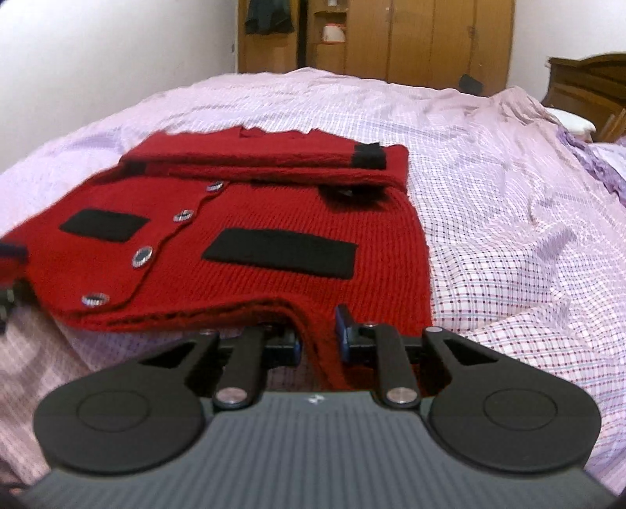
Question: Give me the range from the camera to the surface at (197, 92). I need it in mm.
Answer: 908 millimeters

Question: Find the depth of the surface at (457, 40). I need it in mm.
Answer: 2009 millimeters

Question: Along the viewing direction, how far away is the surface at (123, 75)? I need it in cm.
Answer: 160.5 centimeters

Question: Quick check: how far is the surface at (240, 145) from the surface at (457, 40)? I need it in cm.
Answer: 278.7 centimeters

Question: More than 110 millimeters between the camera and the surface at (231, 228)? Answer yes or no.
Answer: yes

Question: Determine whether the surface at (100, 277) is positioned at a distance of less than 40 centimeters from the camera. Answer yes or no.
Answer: yes

